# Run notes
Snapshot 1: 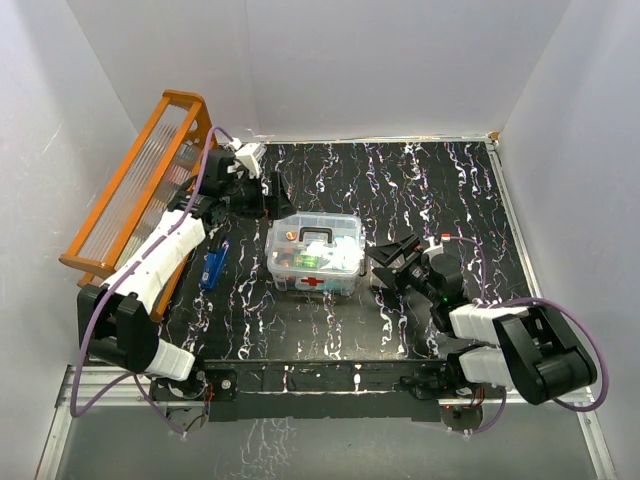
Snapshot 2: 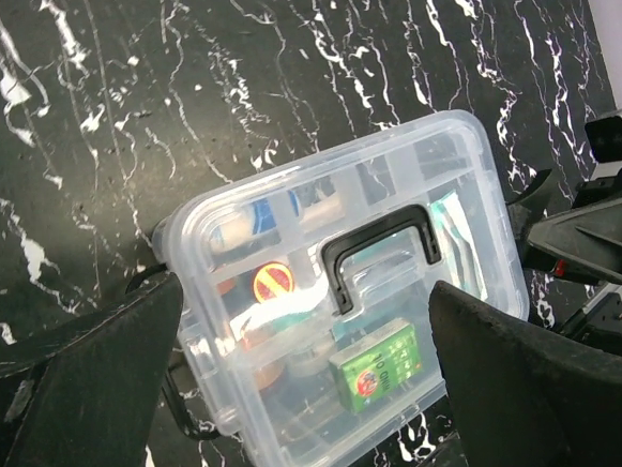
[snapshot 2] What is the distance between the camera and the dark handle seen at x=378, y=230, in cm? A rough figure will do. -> 24
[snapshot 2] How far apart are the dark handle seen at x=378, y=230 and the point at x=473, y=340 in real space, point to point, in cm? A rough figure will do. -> 14
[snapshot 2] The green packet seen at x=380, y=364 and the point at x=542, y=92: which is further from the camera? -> point at x=542, y=92
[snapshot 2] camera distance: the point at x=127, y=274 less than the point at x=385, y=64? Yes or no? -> yes
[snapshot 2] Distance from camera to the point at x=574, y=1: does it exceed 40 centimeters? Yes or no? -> yes
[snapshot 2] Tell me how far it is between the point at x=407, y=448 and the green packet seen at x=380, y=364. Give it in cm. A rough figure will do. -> 23
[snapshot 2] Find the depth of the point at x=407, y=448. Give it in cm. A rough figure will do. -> 42
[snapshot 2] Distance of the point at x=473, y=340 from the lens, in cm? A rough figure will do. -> 11
